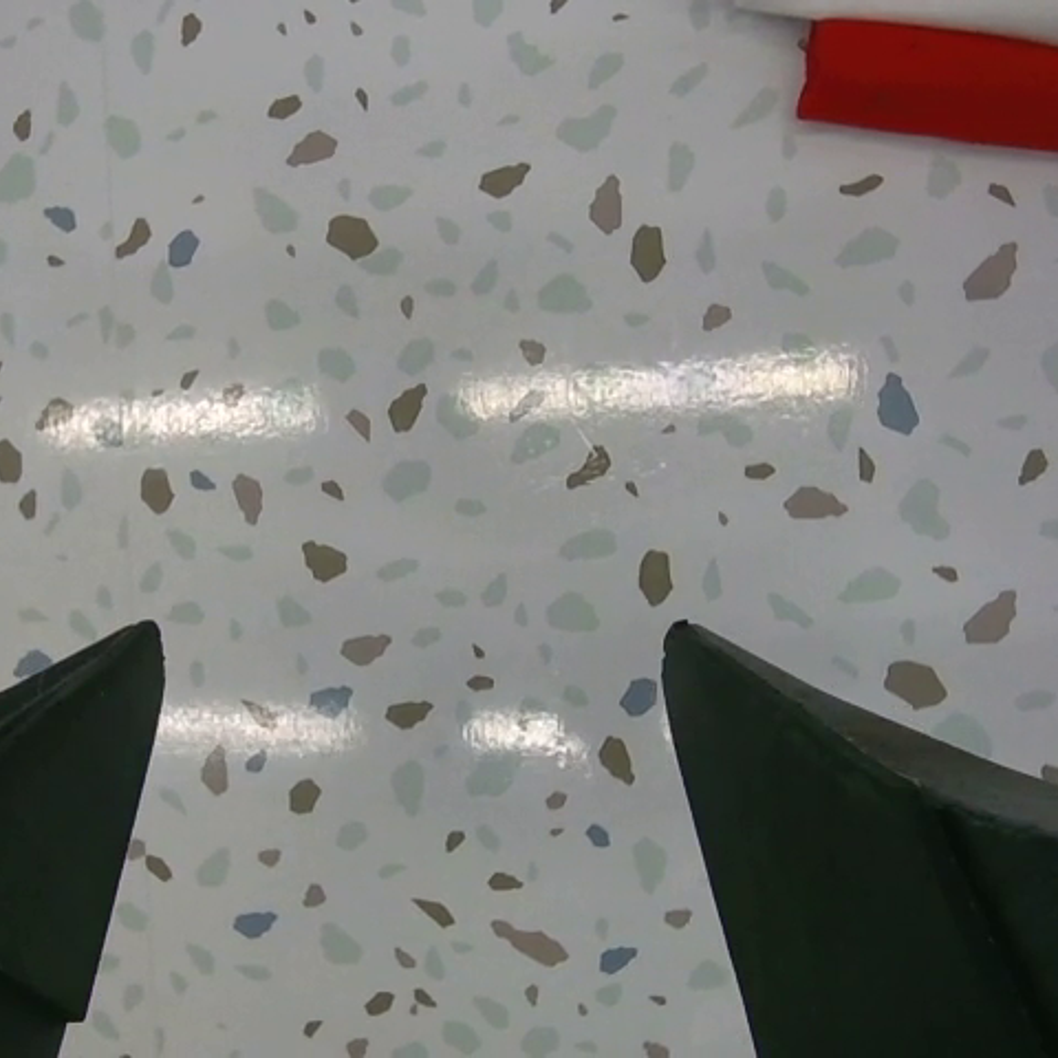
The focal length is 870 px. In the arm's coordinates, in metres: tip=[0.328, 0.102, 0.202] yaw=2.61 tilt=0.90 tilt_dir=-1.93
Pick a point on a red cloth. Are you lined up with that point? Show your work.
Red cloth: pixel (878, 76)
Where the gripper would land, going straight down: (516, 590)
Gap right in the image ≈ 0.120 m
Gap up in the image ≈ 0.169 m
Image right, in the arm's axes = (cos(yaw), sin(yaw)) = (cos(2.61), sin(2.61)) = (-0.862, 0.507)
Image up, in the arm's axes = (-sin(yaw), cos(yaw)) = (-0.507, -0.862)
Move = gap right * image right + gap up * image up = 0.120 * (-0.862, 0.507) + 0.169 * (-0.507, -0.862) = (-0.189, -0.085) m
Target = tip + move = (0.328, 0.102) + (-0.189, -0.085) = (0.139, 0.017) m
Length of the move = sqrt((-0.189)^2 + (-0.085)^2) = 0.207 m
Lined up (within 0.02 m)? 0.207 >= 0.02, so no
